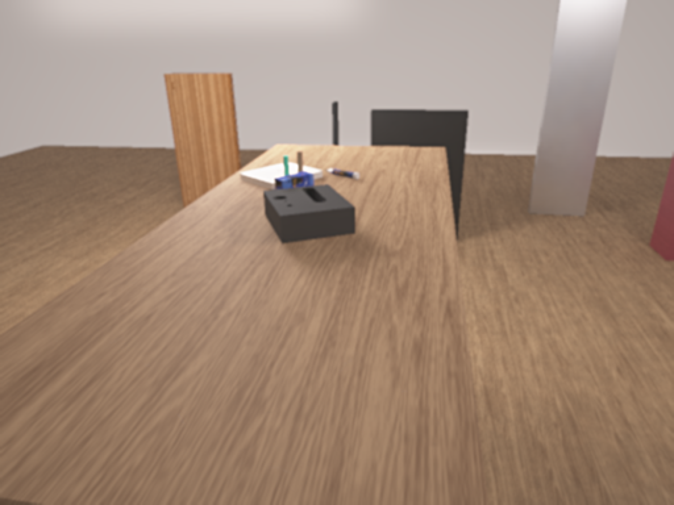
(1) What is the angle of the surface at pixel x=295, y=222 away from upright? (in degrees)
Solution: approximately 0°
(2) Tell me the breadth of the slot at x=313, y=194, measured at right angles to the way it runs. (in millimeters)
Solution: approximately 26mm
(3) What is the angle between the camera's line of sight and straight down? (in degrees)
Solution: approximately 66°
